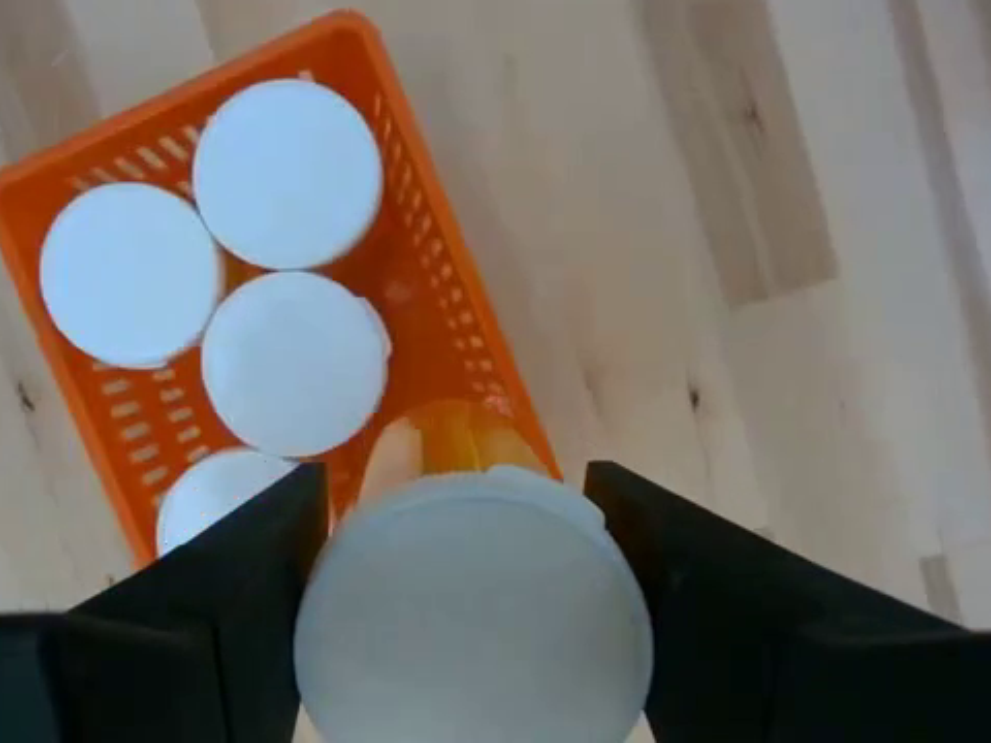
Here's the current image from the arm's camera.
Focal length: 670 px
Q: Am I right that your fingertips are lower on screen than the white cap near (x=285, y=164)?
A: yes
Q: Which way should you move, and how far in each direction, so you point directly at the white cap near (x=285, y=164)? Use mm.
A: 38 mm to the left, 49 mm up
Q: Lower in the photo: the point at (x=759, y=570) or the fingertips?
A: the point at (x=759, y=570)
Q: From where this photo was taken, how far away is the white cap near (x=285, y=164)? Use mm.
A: about 158 mm
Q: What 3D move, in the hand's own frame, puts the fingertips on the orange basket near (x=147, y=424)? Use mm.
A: 86 mm to the left, 25 mm down, 85 mm forward
